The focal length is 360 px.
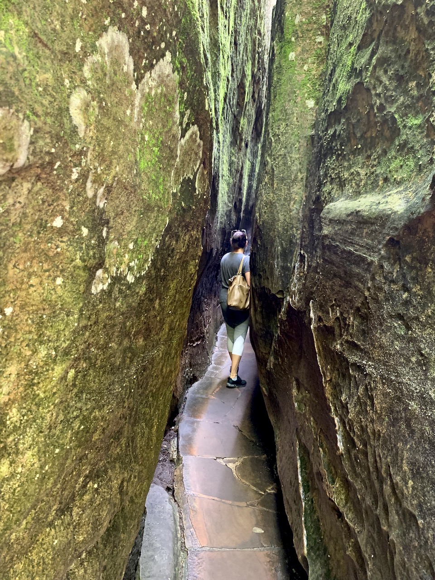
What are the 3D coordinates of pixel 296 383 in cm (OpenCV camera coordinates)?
(53, 63, 245)

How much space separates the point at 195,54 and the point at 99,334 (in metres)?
1.26

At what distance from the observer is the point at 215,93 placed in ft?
10.5

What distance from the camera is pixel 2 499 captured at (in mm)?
835

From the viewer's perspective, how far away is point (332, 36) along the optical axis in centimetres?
258

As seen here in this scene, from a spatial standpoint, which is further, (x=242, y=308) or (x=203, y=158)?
(x=242, y=308)

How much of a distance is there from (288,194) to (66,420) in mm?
2461

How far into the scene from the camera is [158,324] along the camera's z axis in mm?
1592

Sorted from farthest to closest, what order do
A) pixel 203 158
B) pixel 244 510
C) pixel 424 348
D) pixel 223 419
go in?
pixel 223 419, pixel 244 510, pixel 203 158, pixel 424 348

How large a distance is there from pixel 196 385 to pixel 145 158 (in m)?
3.74

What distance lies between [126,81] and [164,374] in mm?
1254

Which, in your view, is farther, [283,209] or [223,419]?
[223,419]

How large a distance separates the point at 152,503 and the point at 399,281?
7.71ft

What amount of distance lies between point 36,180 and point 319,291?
159 centimetres

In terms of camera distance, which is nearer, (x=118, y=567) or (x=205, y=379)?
(x=118, y=567)

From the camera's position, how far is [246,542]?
2.45 m

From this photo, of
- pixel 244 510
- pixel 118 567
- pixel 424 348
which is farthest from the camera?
pixel 244 510

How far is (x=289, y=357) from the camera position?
265 centimetres

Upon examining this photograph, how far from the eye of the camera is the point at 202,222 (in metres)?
1.92

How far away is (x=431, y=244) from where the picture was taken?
1.17 metres

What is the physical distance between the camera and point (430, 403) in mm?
1079

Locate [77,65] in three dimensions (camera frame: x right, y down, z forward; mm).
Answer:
(-346, -556, 895)

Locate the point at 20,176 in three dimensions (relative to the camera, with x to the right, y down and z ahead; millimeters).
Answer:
(-425, -245, 777)
